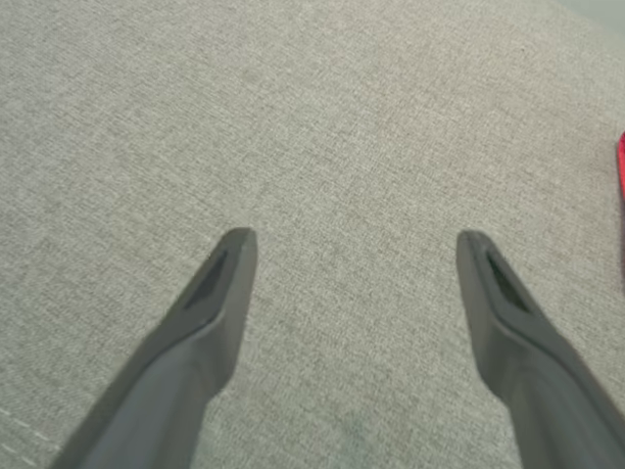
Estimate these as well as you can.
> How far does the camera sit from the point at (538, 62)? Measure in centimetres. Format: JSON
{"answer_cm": 29.7}
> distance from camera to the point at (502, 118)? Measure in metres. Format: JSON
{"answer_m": 0.248}
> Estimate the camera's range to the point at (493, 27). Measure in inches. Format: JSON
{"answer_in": 12.4}
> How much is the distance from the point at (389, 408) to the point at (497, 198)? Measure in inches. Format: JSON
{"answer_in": 4.1}
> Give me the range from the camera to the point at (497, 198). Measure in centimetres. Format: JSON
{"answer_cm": 21.3}
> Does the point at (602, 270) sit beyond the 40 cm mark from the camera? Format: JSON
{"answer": false}
